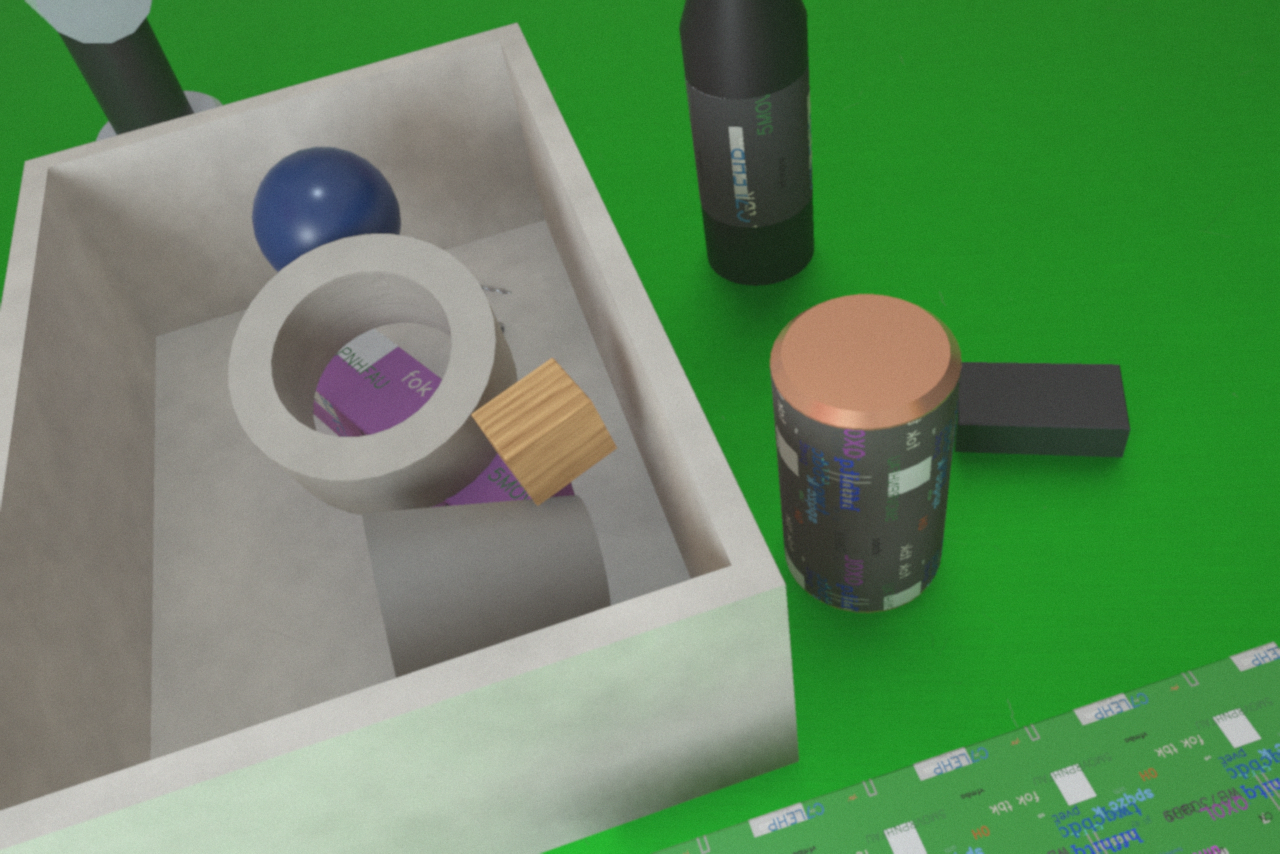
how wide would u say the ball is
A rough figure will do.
about 62 mm
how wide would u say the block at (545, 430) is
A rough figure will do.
about 38 mm
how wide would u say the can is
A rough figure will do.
about 63 mm
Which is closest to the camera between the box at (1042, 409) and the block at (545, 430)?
the block
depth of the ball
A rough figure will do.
about 483 mm
